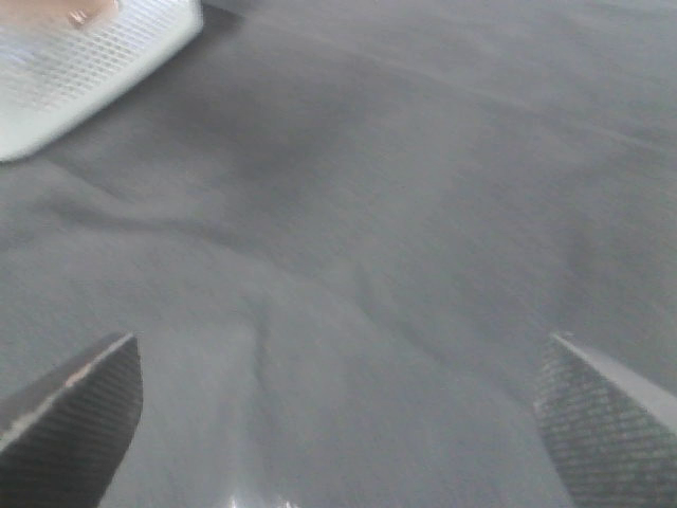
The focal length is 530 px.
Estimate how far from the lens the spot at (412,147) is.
51.1 cm
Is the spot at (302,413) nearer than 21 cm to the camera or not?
no
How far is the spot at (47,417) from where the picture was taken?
8.4 cm
